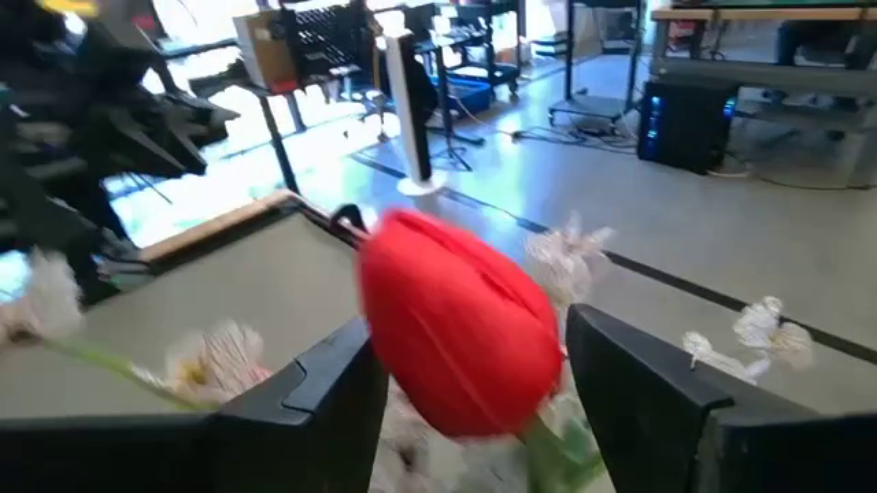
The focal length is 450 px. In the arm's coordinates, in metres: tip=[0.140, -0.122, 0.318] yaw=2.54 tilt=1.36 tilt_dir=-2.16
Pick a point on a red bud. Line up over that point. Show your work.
Red bud: at (459, 341)
Spot straight below the gripper: (489, 321)
Gap right in the picture: about -0.008 m
Gap up in the picture: about -0.019 m
Picture right, in the arm's axes = (cos(yaw), sin(yaw)) = (cos(2.54), sin(2.54)) = (-0.824, 0.566)
Picture up, in the arm's axes = (-sin(yaw), cos(yaw)) = (-0.566, -0.824)
Move = gap right * picture right + gap up * picture up = -0.008 * (-0.824, 0.566) + (-0.019) * (-0.566, -0.824) = (0.017, 0.011) m
Target = tip + move = (0.140, -0.122) + (0.017, 0.011) = (0.157, -0.111) m
Distance to move = sqrt(0.017^2 + 0.011^2) = 0.02025 m
Already lined up (within 0.02 m)? 0.02025 >= 0.02, so no
